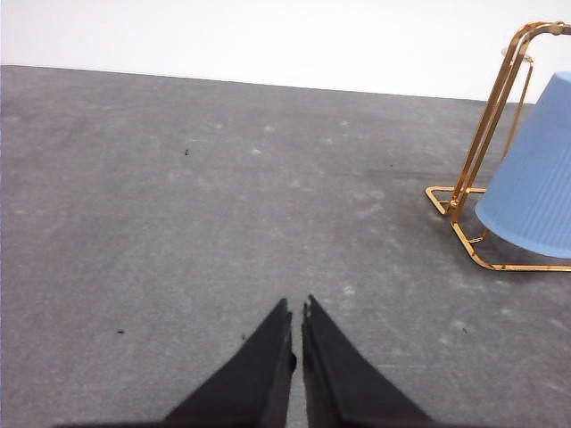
How far away from the viewer does the rack at (466, 183) sit? Report lengths in cm. Digits only. Answer: 36.8
Depth estimate for the surface at (479, 359), please. Report lengths in cm. Digits only. Answer: 25.7
Is it the case that the surface at (558, 42) is closer to the camera than the surface at (46, 170)? Answer yes or no. Answer: No.
What's the depth to the surface at (345, 289)? Report lengths in cm. Digits only. Answer: 29.6
